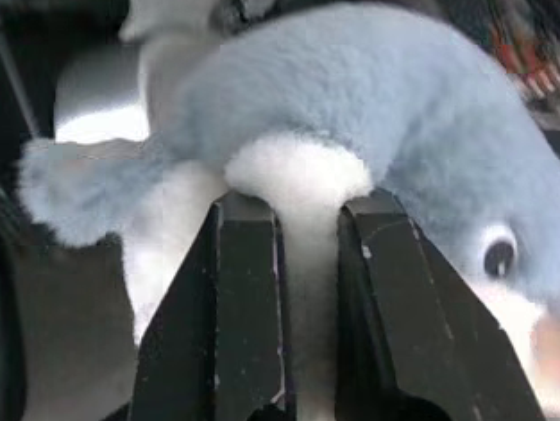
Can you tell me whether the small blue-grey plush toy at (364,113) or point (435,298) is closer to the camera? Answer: point (435,298)
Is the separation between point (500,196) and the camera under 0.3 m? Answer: yes
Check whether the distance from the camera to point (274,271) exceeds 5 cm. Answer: yes
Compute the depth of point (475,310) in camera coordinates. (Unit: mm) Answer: around 77 mm
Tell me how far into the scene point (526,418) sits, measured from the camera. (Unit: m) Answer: around 0.068 m
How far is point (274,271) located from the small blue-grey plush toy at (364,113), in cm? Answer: around 3.5 cm
